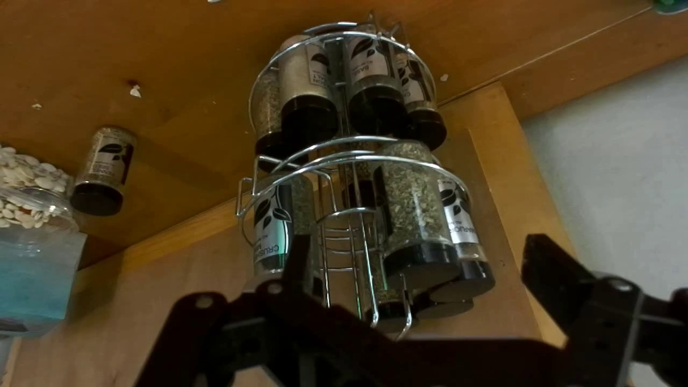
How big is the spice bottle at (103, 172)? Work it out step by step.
Actual span ≈ 9.9 cm
Opposite edges: (92, 214), (116, 126)
Apparent span = sqrt((116 - 92)^2 + (214 - 126)^2) = 91 px
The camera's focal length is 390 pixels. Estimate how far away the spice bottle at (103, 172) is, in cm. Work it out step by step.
Depth = focal length * actual span / apparent span = 390 * 9.9 / 91 = 42.4 cm
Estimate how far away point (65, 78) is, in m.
0.38
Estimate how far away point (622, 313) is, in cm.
9.5
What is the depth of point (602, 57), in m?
0.41
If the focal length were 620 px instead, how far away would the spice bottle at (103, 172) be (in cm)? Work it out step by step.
Depth = focal length * actual span / apparent span = 620 * 9.9 / 91 = 67.5 cm
